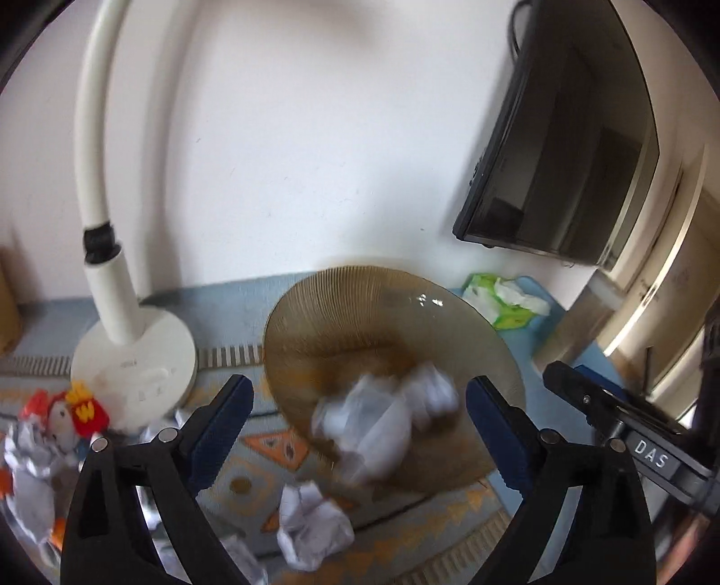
Checking: how far is the point at x=582, y=256 from my camera right now? [metres]
Answer:
0.45 m.
hey which is further back, the point at x=191, y=197 or the point at x=503, y=230
Answer:
The point at x=503, y=230.
what is distance of the point at x=205, y=438 to the camera
[metres]
Answer:
0.07 m.
Is the point at x=299, y=354 nearer the camera than the point at x=583, y=197 is?
Answer:
Yes.
What is the distance between the point at x=503, y=230 and the point at x=205, y=438, measured point to point? [metres]
Answer:
0.34 m.
What is the distance between the camera and the point at x=456, y=434? [metres]
Answer:
0.24 m.
